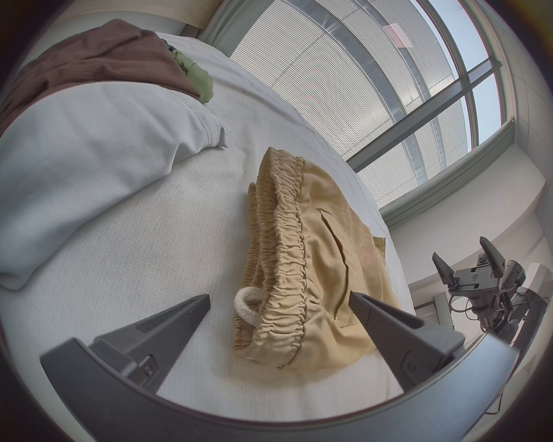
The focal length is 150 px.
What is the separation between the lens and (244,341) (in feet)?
0.254

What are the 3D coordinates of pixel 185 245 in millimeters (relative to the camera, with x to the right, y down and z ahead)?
(-63, 17, 94)

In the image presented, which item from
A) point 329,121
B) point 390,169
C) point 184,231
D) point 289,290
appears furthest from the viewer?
point 390,169

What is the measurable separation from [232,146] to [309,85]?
1104 mm

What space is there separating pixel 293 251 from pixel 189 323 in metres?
0.071

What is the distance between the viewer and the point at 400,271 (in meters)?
0.647

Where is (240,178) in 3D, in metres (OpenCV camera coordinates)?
(-0.040, -0.049, 0.163)

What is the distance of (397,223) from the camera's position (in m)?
1.570

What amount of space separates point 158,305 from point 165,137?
114 millimetres

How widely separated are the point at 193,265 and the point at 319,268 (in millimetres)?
90

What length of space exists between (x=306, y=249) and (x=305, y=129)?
620 millimetres

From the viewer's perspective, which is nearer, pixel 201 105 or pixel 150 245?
pixel 150 245

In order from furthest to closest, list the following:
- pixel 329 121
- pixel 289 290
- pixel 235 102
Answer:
1. pixel 329 121
2. pixel 235 102
3. pixel 289 290

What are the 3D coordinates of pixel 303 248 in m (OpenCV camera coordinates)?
(0.018, 0.018, 0.096)

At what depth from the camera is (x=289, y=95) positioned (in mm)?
822

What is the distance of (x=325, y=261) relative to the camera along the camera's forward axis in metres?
0.109

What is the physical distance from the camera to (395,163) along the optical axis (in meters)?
1.197

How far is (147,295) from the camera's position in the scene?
6.3cm

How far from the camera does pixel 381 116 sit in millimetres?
897

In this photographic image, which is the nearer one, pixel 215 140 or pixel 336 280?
pixel 336 280

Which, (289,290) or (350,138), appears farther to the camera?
(350,138)

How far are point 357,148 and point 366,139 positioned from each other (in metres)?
0.125

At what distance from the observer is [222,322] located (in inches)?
3.30
